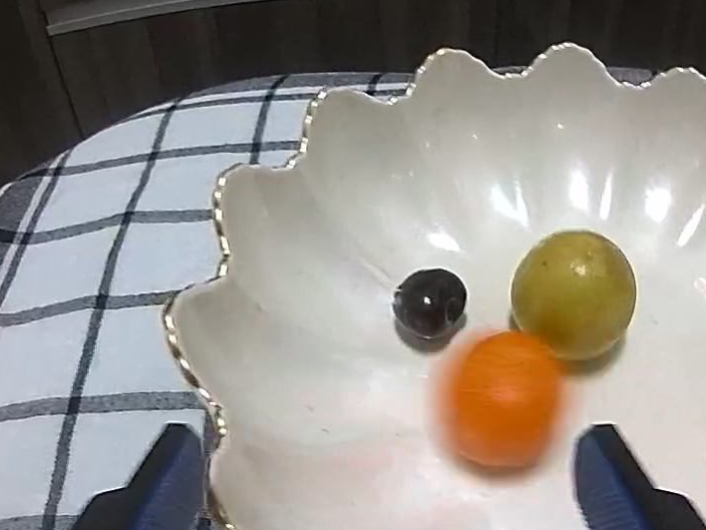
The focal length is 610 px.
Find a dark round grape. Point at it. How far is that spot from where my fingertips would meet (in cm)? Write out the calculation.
Where the fingertips would meet: pixel (387, 433), depth ≈ 13.1 cm
Dark round grape: pixel (432, 298), depth ≈ 22.3 cm
Ahead = object depth − fingertip depth = 22.3 − 13.1 = 9.2 cm
Right of the fingertips ≈ 1.6 cm
Down from the fingertips ≈ -2.5 cm
Distance = √(ahead² + right² + down²) = √(9.2² + 1.6² + (-2.5)²) = 9.7 cm
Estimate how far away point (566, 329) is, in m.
0.207
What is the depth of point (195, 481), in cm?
10.3
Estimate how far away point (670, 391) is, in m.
0.217
